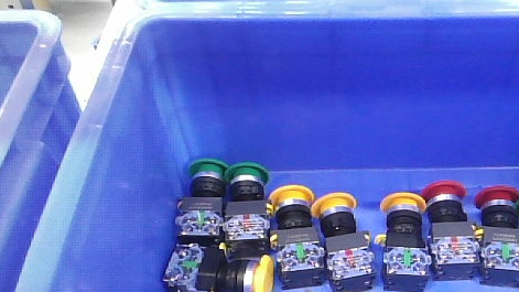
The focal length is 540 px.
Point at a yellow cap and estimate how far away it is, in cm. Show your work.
Location: (330, 201)
Edge pixels: (312, 208), (354, 197)
Size in the image = √((354 - 312)² + (208 - 197)²) = 43 px
True size ≈ 3.5 cm
Depth = focal length × true size / size in the image = 540 × 3.5 / 43 = 44.0 cm
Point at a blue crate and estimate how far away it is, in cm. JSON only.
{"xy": [31, 109], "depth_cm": 32.8}
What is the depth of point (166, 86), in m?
0.405
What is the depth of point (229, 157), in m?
0.474
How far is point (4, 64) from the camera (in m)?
0.391
